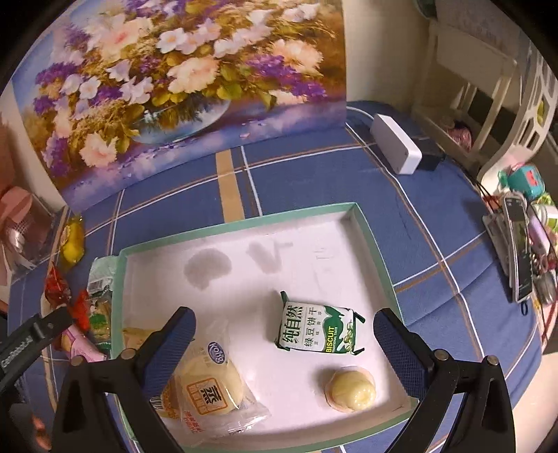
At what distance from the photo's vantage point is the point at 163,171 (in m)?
0.322

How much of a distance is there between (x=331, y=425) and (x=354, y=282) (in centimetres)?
15.1

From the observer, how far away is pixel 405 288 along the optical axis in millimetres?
206

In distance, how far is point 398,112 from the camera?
15.64 inches

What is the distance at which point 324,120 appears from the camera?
0.328 metres

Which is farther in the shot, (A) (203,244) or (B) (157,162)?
(B) (157,162)

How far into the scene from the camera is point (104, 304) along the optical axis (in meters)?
0.183

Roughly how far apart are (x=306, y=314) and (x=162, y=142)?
1.092ft

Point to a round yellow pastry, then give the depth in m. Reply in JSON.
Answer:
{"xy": [351, 389], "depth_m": 0.139}

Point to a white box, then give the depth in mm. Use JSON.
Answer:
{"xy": [395, 148], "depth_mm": 272}

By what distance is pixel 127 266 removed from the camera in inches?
8.68

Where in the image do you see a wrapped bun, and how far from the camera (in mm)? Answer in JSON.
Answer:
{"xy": [205, 386], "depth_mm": 131}

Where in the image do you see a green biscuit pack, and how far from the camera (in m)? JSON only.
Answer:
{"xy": [317, 329], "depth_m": 0.170}

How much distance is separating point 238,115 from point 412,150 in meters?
0.270

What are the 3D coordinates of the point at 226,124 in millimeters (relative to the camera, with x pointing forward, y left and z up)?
(296, 91, 194)

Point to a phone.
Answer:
(519, 250)

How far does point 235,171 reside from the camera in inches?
11.89

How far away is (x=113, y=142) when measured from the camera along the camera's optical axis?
243 mm

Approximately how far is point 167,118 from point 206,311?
28.8 centimetres

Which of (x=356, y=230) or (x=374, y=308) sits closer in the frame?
(x=374, y=308)

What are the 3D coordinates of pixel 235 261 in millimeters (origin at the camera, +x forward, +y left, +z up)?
(231, 51, -18)
